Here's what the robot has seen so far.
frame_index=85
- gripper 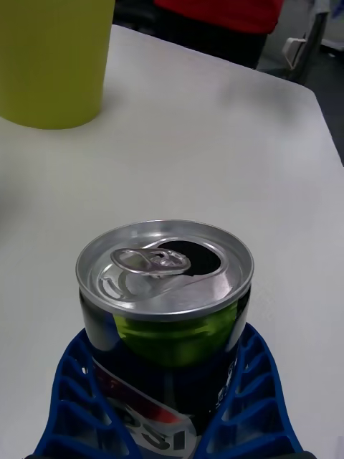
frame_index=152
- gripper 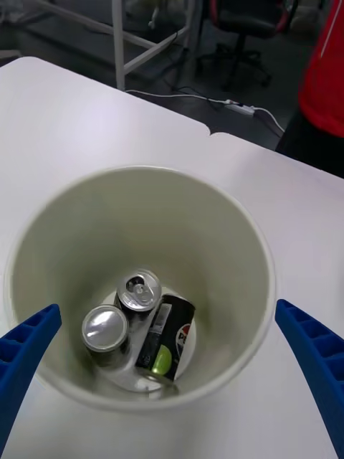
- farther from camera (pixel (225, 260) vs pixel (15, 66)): Pixel (15, 66)
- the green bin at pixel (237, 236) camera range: 26.8 cm
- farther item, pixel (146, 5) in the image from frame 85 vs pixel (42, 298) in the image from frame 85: Pixel (146, 5) in the image from frame 85
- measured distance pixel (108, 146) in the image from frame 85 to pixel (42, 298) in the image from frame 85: 23.1 cm
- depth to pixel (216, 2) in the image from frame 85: 81.2 cm
